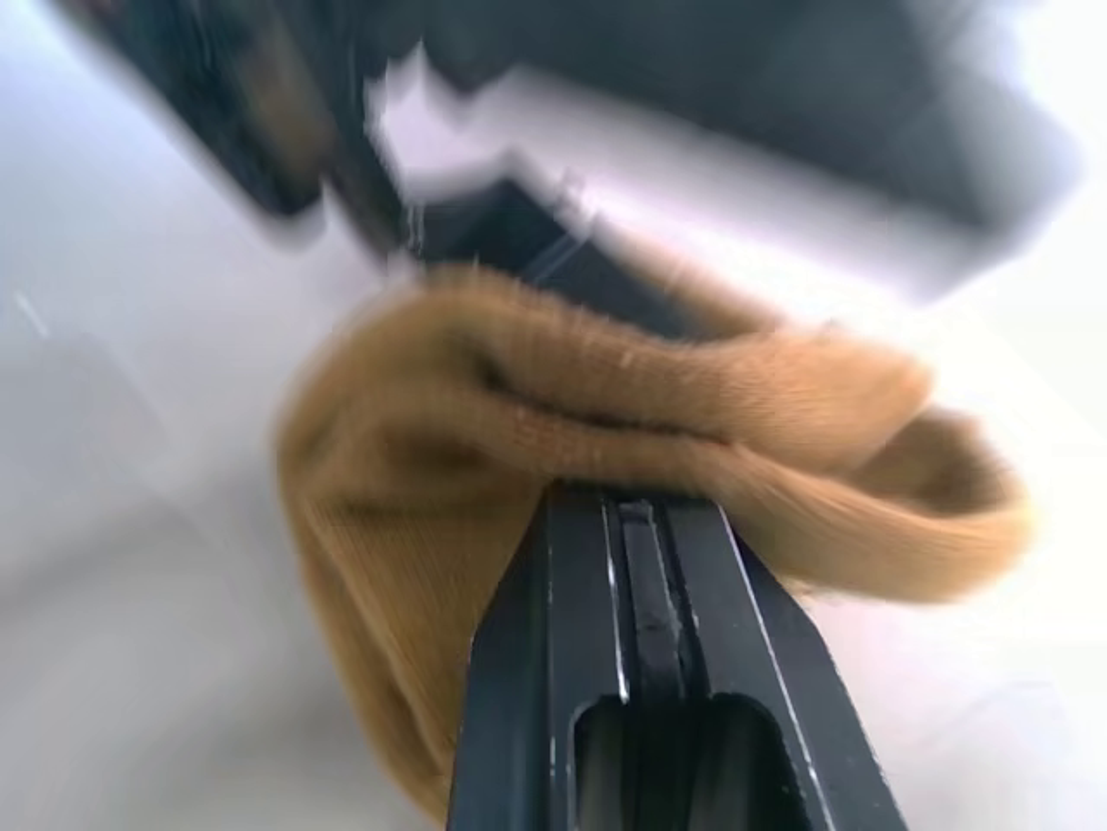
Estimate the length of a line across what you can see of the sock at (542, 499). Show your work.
Actual span ≈ 8.5 cm
Opposite edges: (311, 600), (891, 349)
Span in pixels = √((891 − 311)² + (600 − 349)²) = 632 px
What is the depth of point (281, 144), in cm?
10.1
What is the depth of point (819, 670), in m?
0.060
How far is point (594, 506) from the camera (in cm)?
7.4
